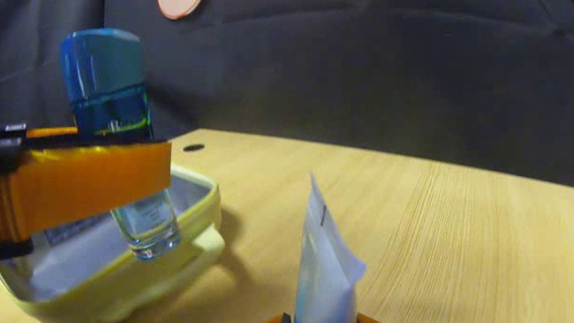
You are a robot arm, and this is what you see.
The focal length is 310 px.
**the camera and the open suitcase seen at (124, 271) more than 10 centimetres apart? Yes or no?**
Yes.

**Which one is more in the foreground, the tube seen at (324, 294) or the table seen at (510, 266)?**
The tube.

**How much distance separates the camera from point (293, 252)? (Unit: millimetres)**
329 millimetres.

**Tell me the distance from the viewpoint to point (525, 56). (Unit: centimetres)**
33.1 centimetres.

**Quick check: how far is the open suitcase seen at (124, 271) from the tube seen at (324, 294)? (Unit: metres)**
0.195 metres.

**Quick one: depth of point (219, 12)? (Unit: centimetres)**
59.0 centimetres.

